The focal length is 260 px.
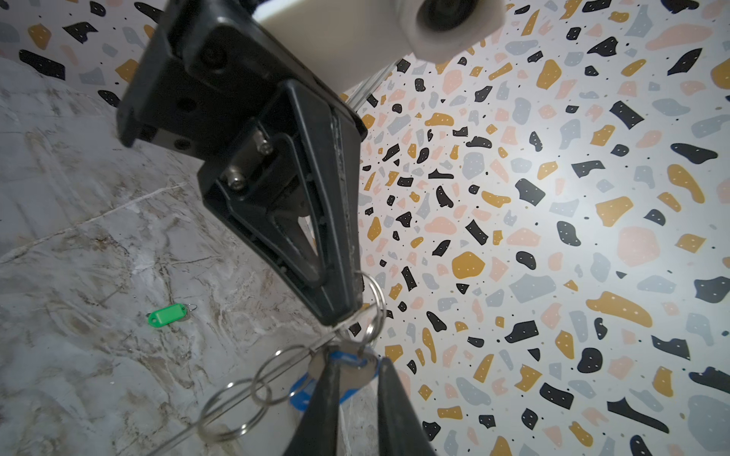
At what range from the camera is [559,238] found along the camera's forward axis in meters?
0.480

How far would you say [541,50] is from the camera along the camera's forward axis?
0.565 meters

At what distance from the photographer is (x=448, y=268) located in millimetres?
577

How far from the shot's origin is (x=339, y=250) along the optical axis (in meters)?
0.090

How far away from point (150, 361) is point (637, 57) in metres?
0.909

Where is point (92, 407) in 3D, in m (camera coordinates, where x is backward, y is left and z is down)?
(-0.264, 0.275, 0.177)

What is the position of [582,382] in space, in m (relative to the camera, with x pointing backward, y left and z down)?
(-0.420, -0.369, 0.241)

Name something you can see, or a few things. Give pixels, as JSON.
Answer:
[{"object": "blue key", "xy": [305, 393]}]

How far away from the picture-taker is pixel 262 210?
11.8 cm

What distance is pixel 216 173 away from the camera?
0.355ft

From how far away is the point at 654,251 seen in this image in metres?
0.411

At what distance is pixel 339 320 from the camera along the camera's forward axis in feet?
0.296

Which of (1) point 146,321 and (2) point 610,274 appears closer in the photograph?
(1) point 146,321

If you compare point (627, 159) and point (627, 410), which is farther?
point (627, 159)

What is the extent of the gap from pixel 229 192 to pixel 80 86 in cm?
66.9

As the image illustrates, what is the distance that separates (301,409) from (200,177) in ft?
0.377

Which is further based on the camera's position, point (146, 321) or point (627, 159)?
point (627, 159)

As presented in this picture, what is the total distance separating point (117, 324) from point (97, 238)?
12.5cm
